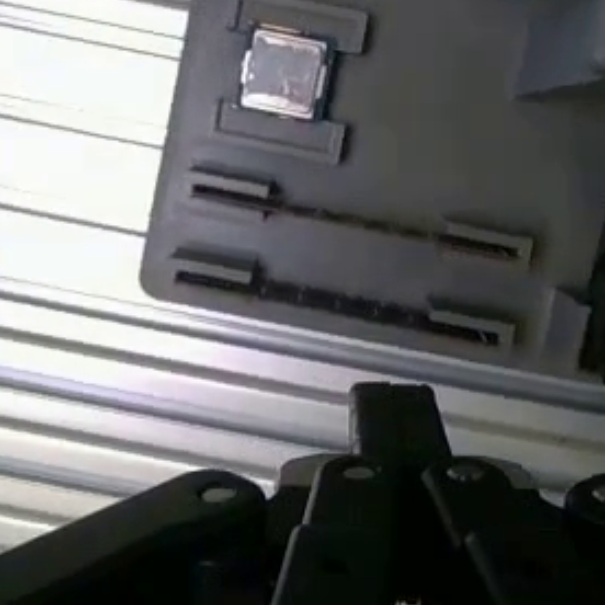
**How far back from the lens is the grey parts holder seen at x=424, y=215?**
36.9 centimeters

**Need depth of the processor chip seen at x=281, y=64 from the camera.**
35.4 centimeters

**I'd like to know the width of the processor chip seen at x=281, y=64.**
3.5 centimeters

